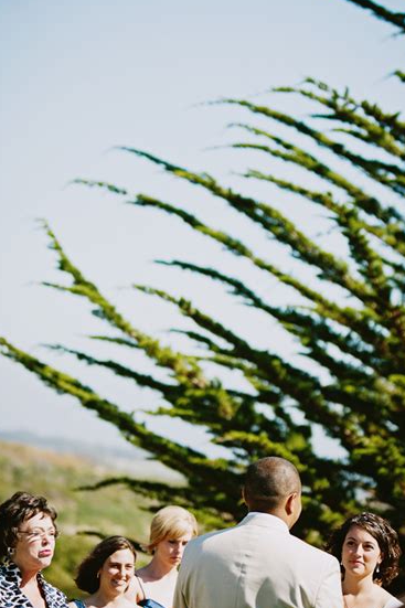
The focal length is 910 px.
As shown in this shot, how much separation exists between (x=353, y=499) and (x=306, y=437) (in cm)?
74

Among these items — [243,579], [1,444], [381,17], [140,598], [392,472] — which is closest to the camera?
[243,579]

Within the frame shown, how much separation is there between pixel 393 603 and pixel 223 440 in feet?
13.3

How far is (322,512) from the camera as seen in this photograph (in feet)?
27.7

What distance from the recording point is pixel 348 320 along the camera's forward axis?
8.90 m

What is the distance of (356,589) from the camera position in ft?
15.1

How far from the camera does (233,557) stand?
346cm

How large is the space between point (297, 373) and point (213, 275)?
4.35 feet

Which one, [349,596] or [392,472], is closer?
[349,596]

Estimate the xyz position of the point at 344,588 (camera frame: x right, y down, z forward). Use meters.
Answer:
(0.72, 1.44, 4.63)

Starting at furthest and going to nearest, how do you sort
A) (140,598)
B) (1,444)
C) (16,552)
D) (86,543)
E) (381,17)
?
(1,444), (86,543), (381,17), (140,598), (16,552)

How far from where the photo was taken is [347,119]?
30.5ft

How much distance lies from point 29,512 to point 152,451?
14.3ft

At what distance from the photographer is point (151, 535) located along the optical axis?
571cm

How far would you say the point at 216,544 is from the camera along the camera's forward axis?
354 centimetres

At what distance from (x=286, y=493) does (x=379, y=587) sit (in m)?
1.42

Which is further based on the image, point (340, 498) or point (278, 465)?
point (340, 498)

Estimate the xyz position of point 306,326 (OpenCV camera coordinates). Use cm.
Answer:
(101, 22, 887)

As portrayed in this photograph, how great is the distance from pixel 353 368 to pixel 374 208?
194cm

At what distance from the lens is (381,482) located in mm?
8404

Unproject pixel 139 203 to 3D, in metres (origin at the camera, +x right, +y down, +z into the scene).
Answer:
(-0.66, -1.05, 9.52)

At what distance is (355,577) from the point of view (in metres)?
4.59

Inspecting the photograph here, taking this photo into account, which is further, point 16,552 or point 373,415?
point 373,415
